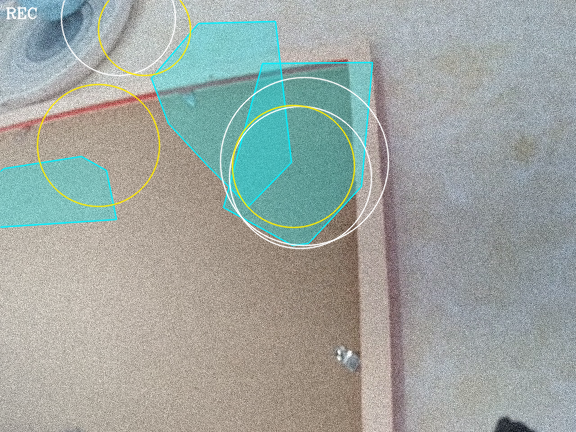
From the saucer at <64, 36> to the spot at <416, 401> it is 441mm.
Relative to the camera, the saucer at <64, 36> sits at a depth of 414mm.
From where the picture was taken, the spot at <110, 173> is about 329mm away.
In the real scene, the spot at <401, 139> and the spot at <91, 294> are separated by 227mm, point to point.
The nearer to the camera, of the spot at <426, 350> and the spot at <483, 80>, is the spot at <426, 350>.
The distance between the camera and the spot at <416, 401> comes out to 226mm.
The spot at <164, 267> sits 286mm from the camera.
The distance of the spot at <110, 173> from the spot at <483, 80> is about 273mm.
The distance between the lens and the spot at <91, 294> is 290mm.
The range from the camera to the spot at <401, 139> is 285mm.
